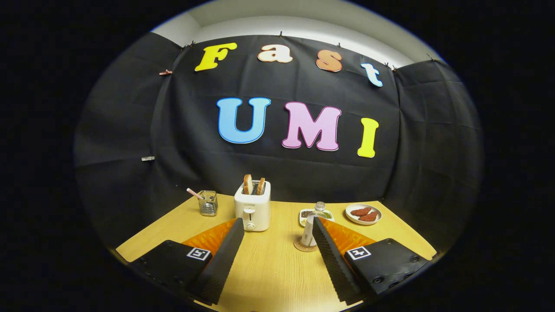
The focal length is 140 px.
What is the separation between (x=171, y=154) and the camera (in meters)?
0.71

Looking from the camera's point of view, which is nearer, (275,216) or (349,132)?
(275,216)

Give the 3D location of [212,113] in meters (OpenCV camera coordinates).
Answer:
(-0.396, -0.322, 0.709)

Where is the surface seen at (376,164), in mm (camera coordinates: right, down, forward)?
(691, 21, 865)

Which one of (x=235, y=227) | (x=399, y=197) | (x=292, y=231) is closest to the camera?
(x=235, y=227)

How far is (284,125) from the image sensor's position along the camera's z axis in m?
0.76

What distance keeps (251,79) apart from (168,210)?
3.827ft

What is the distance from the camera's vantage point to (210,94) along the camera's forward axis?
688 mm

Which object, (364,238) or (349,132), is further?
(349,132)

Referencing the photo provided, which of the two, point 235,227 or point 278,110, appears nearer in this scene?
point 235,227

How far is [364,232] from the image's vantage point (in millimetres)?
443

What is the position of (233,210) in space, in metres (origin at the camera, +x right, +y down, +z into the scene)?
(-0.218, 0.256, 0.594)

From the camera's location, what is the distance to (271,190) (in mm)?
813

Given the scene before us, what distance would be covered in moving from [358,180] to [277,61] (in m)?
1.05

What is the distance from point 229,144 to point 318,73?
759mm

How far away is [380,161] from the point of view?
0.87m

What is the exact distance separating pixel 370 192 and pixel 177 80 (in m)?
1.71

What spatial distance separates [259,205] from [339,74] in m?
1.02

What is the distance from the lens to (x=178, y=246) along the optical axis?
6.0 centimetres

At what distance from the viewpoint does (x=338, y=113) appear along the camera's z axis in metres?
0.78

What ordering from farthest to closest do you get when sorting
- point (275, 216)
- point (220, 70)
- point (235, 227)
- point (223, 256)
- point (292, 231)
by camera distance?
point (220, 70) > point (275, 216) > point (292, 231) > point (235, 227) > point (223, 256)

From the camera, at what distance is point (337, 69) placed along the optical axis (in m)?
0.73

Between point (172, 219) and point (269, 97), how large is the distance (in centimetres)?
85.4
